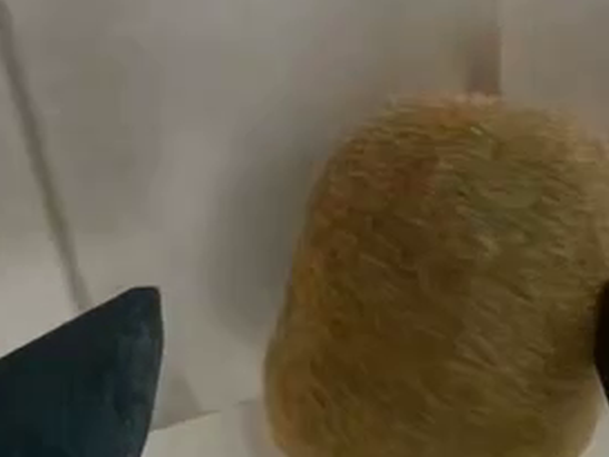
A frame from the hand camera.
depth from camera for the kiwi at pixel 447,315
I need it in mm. 101mm
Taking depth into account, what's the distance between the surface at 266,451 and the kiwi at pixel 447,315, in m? 0.058m
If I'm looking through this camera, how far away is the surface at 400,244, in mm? 101mm
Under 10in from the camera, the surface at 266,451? yep
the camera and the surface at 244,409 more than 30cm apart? nope
